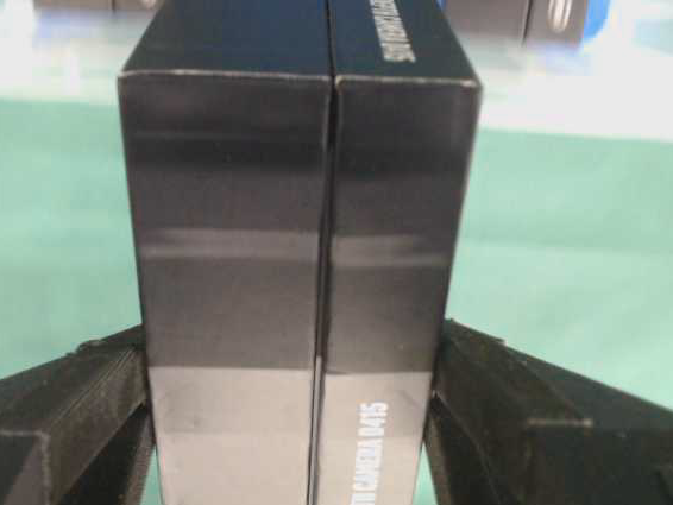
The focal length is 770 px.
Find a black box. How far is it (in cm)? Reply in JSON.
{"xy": [225, 89], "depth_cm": 10.4}
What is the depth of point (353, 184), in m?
0.114
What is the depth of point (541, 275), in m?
0.405
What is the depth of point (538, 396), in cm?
10.2
